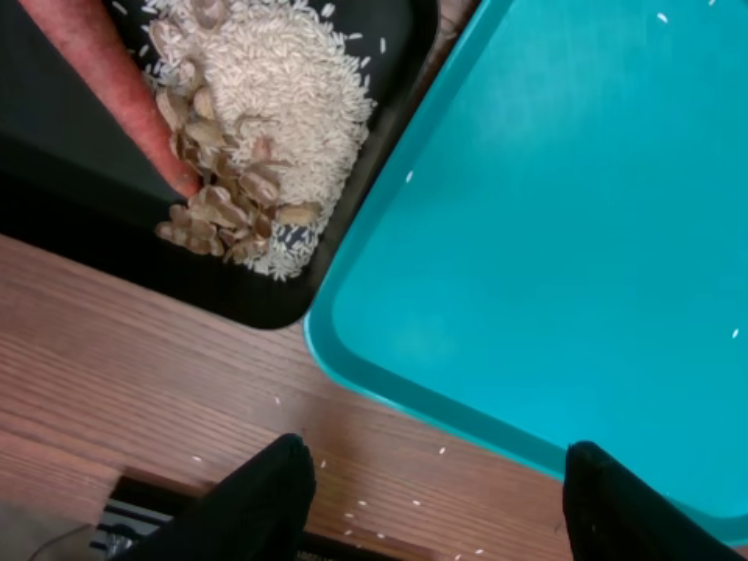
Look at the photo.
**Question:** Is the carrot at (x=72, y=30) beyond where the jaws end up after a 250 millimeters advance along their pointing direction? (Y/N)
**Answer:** N

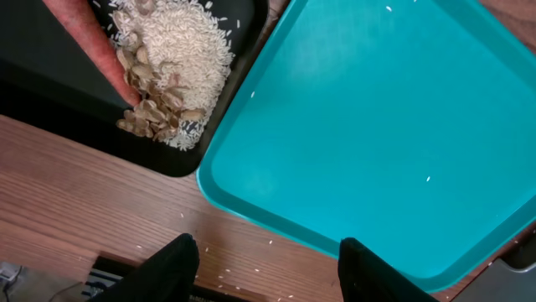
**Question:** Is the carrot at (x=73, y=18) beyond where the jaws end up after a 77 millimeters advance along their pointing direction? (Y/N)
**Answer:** Y

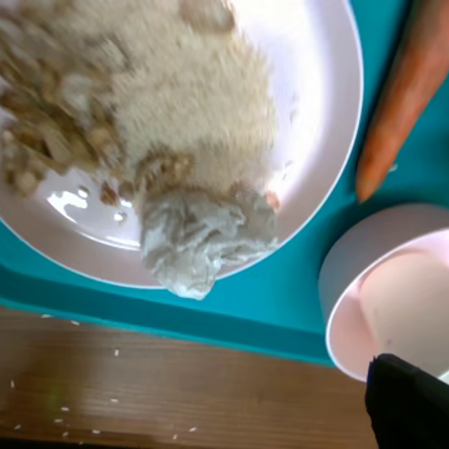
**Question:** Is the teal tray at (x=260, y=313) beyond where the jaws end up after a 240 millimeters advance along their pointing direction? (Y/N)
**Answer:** N

